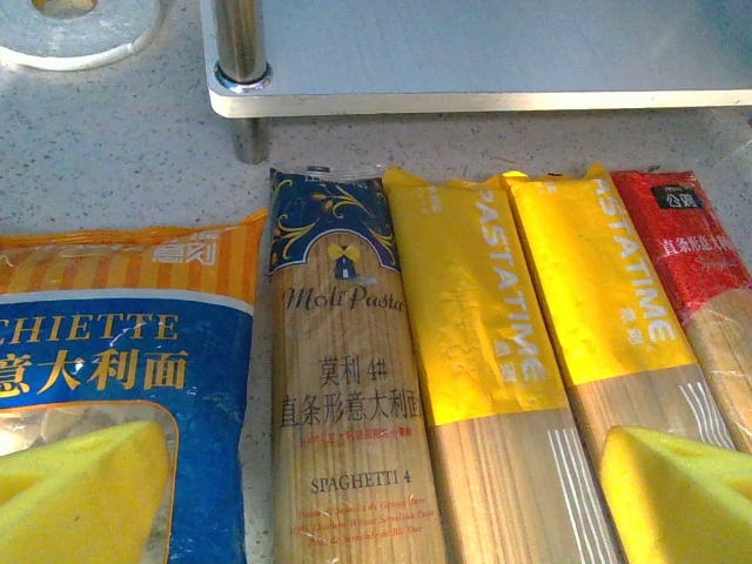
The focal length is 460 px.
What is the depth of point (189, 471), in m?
0.174
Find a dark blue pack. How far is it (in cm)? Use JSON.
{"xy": [342, 389], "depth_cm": 21.7}
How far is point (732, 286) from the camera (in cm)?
28.8
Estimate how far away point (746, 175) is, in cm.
39.0
